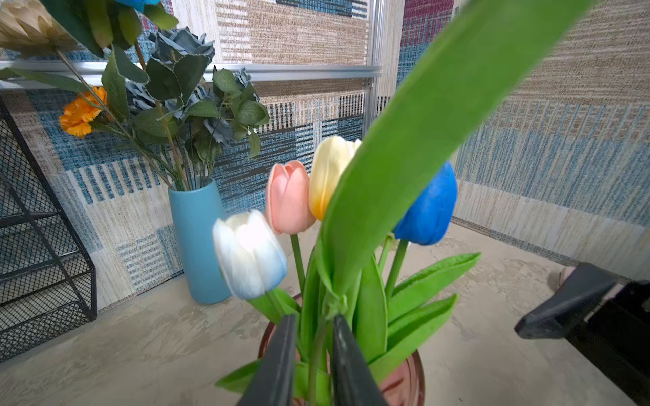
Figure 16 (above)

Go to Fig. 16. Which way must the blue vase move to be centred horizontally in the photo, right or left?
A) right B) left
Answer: A)
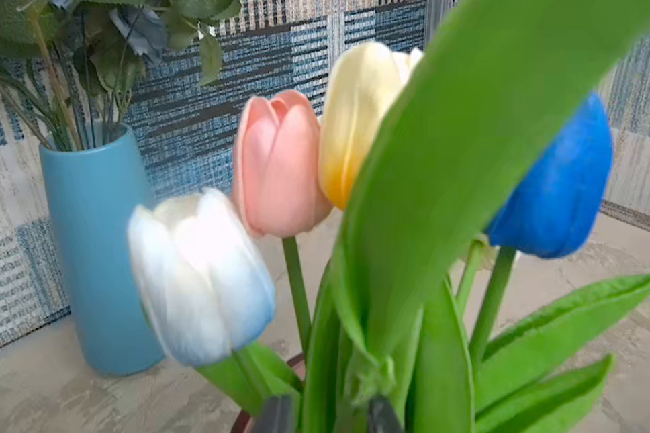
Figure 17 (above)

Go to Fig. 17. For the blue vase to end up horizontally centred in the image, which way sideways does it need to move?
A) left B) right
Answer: B)
